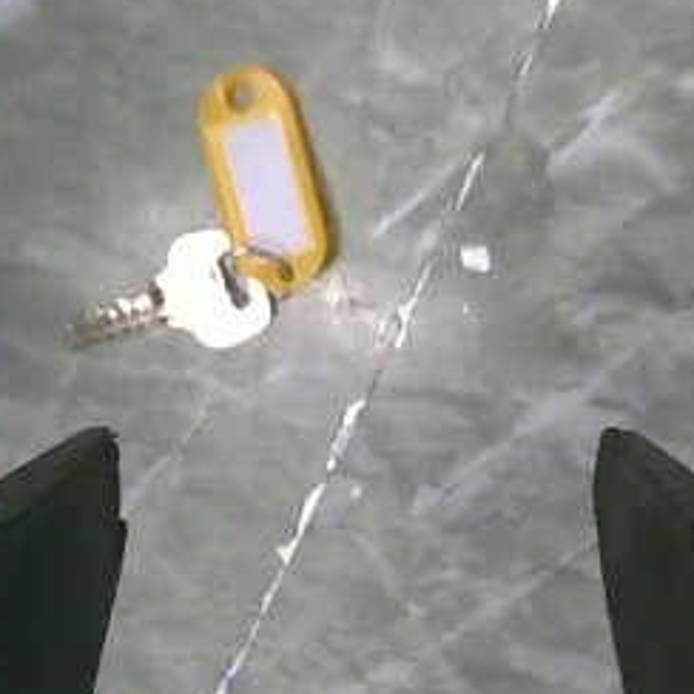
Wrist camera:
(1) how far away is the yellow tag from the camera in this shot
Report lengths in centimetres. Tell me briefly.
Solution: The camera depth at the yellow tag is 24.1 centimetres.
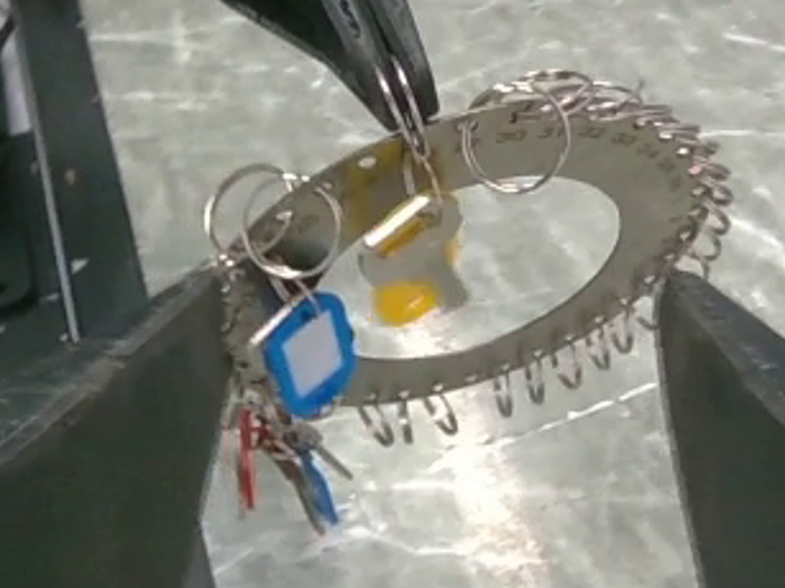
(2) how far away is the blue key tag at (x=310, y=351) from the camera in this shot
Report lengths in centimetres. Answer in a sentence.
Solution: The camera depth at the blue key tag at (x=310, y=351) is 21.3 centimetres.
